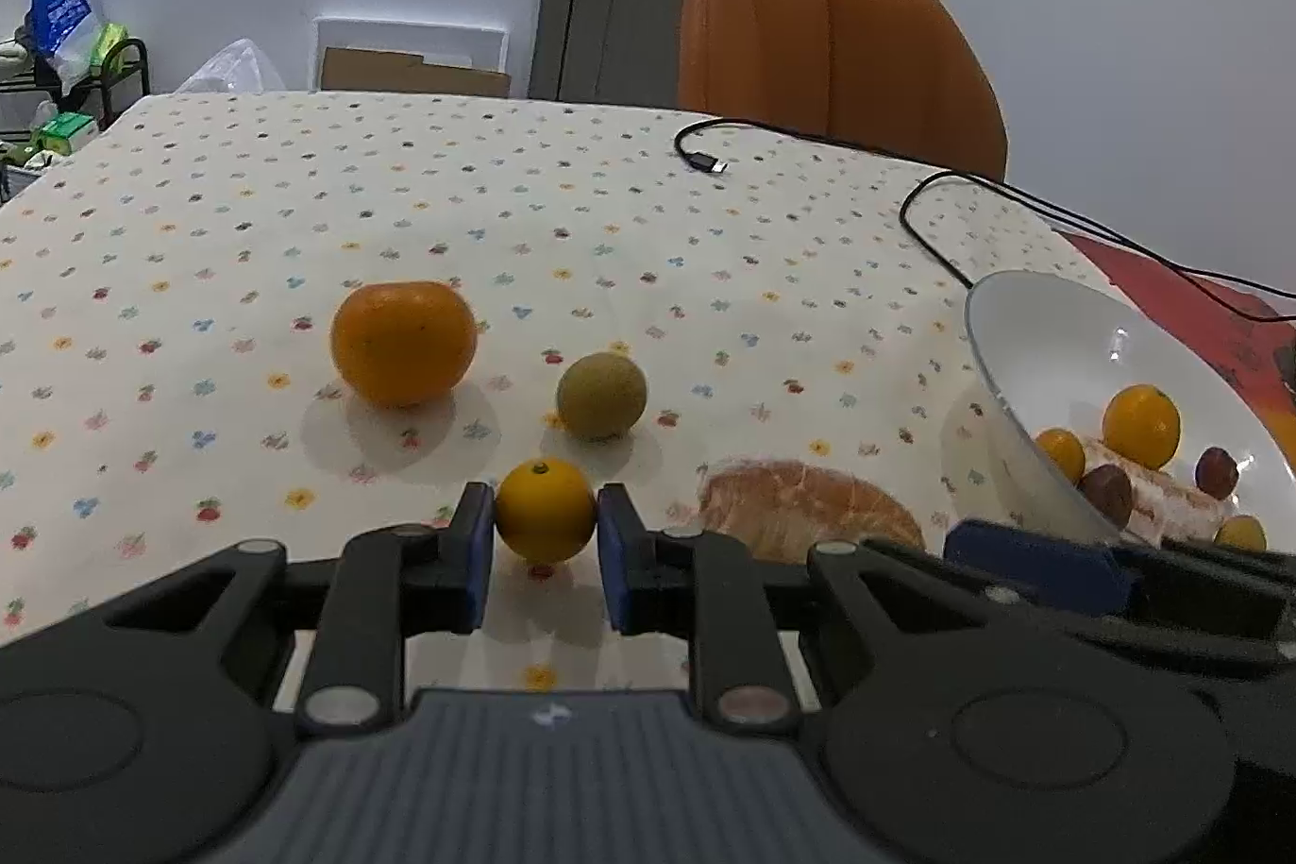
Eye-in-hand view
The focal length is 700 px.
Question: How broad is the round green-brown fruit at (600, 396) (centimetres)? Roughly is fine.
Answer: Probably around 3 cm.

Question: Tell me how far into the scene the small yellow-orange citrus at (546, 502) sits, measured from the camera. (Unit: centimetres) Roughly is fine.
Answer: 15 cm from the camera.

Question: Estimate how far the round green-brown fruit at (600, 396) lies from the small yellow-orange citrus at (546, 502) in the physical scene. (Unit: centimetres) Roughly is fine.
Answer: Best guess: 6 cm.

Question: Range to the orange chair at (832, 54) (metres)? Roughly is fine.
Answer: Around 0.65 m.

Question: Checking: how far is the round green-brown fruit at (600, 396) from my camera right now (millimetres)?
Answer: Looks like 205 mm.

